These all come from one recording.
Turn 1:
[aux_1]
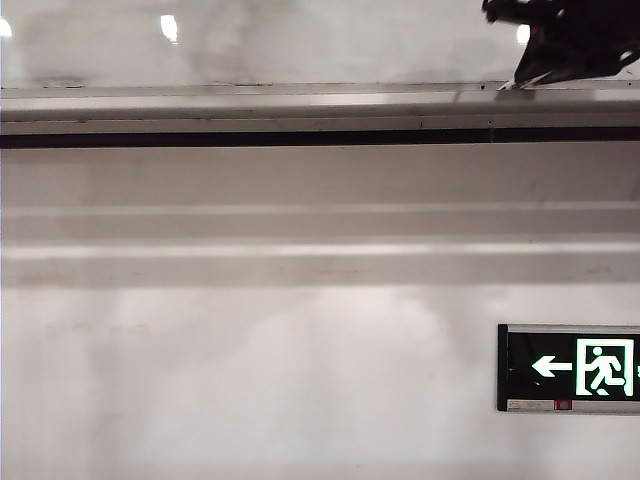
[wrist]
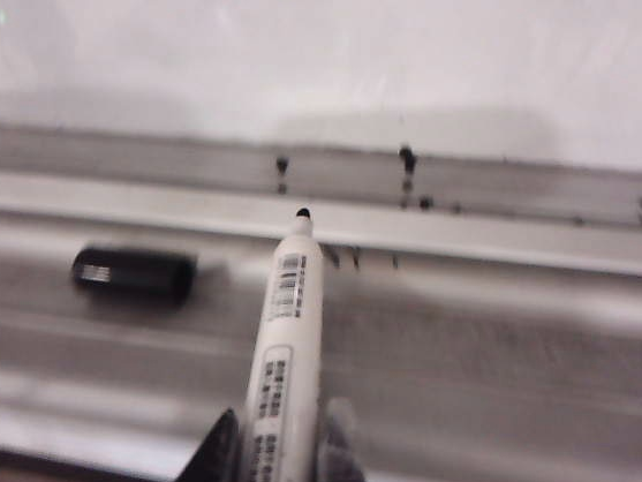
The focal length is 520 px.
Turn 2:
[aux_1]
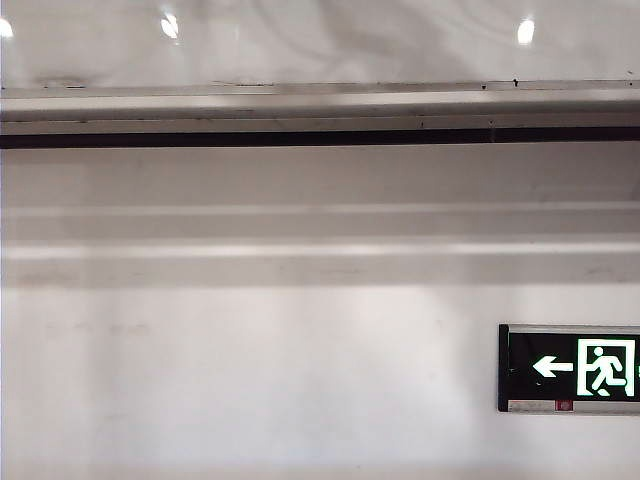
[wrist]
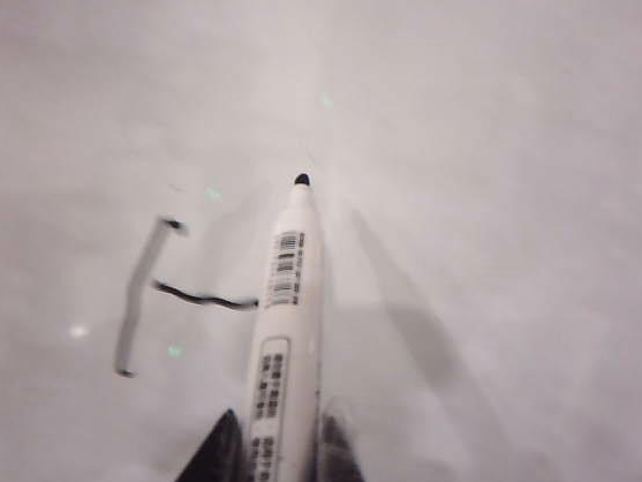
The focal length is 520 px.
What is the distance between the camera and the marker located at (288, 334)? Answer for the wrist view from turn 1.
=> About 11 centimeters.
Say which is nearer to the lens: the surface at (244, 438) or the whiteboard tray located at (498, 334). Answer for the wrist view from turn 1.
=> Closer: the surface at (244, 438)
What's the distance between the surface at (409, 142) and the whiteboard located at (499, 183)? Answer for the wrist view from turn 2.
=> It's about 3 centimeters.
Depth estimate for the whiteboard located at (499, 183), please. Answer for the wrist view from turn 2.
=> It's roughly 17 centimeters from the lens.
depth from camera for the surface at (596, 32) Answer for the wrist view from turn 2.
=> Maybe 15 centimeters.
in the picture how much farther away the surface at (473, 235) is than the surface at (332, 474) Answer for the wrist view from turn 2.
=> About 9 centimeters further away.
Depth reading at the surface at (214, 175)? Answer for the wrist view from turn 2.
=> 19 centimeters or so.
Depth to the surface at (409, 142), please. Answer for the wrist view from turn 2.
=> I'd estimate 17 centimeters.
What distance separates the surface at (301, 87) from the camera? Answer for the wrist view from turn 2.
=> Approximately 18 centimeters.
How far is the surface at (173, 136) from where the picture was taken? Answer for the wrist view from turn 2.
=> Somewhere near 20 centimeters.
